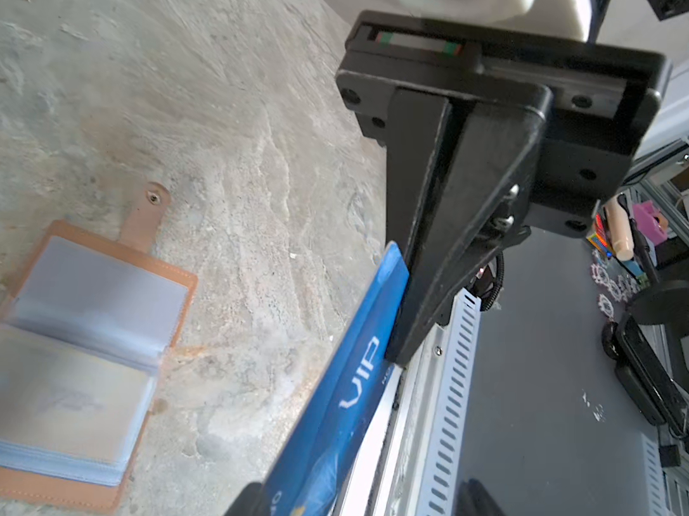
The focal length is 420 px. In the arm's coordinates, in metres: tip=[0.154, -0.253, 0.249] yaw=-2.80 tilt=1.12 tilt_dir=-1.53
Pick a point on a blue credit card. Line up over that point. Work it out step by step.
Blue credit card: pixel (309, 445)
Going straight down, the gripper lands at: (332, 509)
Gap right in the image ≈ -0.010 m
Gap up in the image ≈ 0.012 m
Image right, in the arm's axes = (cos(yaw), sin(yaw)) = (cos(-2.80), sin(-2.80)) = (-0.942, -0.335)
Image up, in the arm's axes = (-sin(yaw), cos(yaw)) = (0.335, -0.942)
Move = gap right · image right + gap up · image up = -0.010 · (-0.942, -0.335) + 0.012 · (0.335, -0.942) = (0.013, -0.008) m
New position = tip + move = (0.154, -0.253) + (0.013, -0.008) = (0.167, -0.261) m
Distance to move = √(0.013² + (-0.008)²) = 0.015 m
Lined up already (within 0.02 m)? 0.015 < 0.02, so yes
